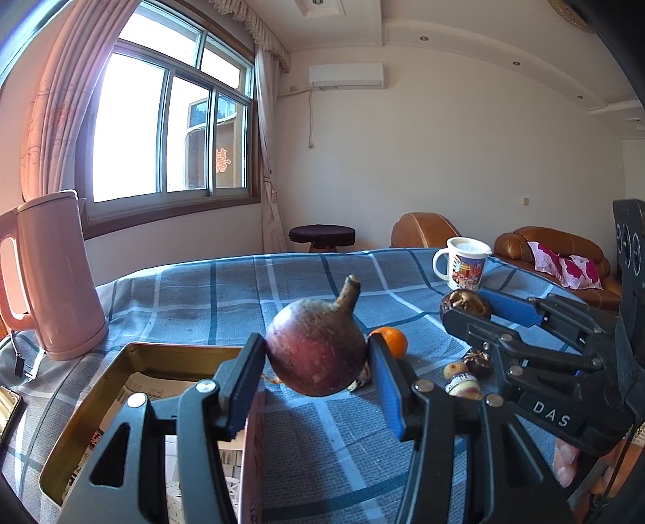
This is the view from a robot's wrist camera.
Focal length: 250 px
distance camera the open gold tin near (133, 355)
0.20 m

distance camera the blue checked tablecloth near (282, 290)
0.41 m

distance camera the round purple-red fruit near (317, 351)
0.10 m

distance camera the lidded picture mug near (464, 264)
0.42 m

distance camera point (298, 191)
2.54 m

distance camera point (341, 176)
2.40 m

